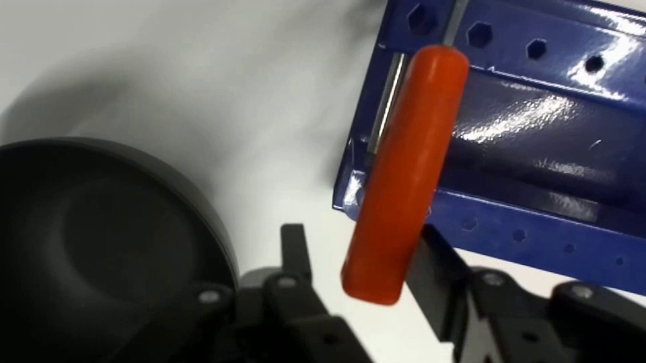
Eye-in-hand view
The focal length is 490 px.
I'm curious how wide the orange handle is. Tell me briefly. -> For the orange handle, the width is 2.1 centimetres.
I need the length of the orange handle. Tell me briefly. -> Measured along its longest side, the orange handle is about 8.6 centimetres.
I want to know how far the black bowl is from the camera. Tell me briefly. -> The camera is separated from the black bowl by 33.1 centimetres.
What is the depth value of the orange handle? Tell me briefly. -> Measured from the camera, the orange handle is 15.6 centimetres away.
